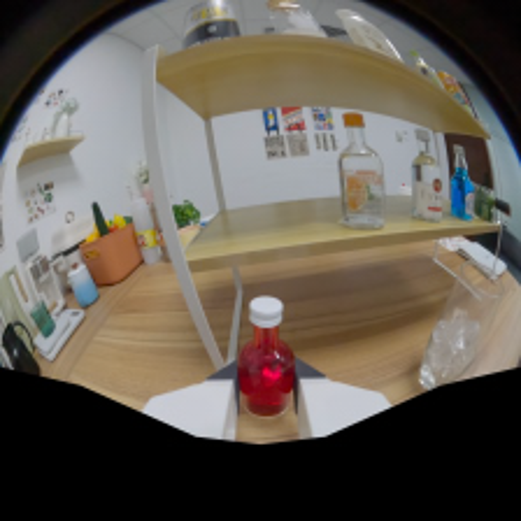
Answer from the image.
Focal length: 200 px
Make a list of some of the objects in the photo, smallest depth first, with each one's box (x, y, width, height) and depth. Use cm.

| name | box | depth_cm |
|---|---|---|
| clear glass bottle | [340, 112, 46, 116] | 12.4 |
| wooden wall shelf | [186, 195, 312, 77] | 16.7 |
| orange storage basket | [79, 223, 63, 63] | 46.6 |
| green plant | [172, 200, 28, 28] | 123.8 |

